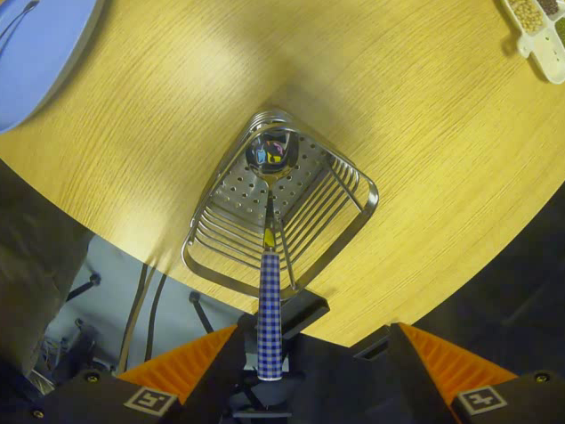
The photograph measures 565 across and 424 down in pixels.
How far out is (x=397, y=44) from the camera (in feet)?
0.588

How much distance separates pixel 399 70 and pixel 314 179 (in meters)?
0.127

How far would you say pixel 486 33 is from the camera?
164mm

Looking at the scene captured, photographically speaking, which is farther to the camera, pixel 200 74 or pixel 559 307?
pixel 559 307

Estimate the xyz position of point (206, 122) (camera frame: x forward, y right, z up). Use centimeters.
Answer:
(21.2, -6.0, 7.9)

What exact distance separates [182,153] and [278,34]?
0.424 feet

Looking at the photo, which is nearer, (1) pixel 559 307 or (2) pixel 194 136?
(2) pixel 194 136

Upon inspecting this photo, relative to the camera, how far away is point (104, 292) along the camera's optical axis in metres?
1.285

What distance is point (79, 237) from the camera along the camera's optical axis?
16.77 inches

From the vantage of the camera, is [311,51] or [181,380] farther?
[311,51]

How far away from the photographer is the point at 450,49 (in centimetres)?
17.8

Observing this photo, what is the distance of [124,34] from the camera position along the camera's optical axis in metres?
0.162

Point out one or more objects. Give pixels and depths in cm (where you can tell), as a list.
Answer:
- fork (4, 36)
- blue plate (53, 54)
- wire cutlery holder (360, 193)
- spoon (269, 304): 16.3 cm
- round wooden table (368, 63): 19.0 cm

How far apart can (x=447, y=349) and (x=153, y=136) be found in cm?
25.2

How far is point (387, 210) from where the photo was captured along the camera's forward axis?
264 mm

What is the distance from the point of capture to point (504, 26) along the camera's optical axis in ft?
0.509

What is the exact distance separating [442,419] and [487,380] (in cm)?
2.6

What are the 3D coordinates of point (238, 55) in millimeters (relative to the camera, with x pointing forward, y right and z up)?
(185, -37, 131)
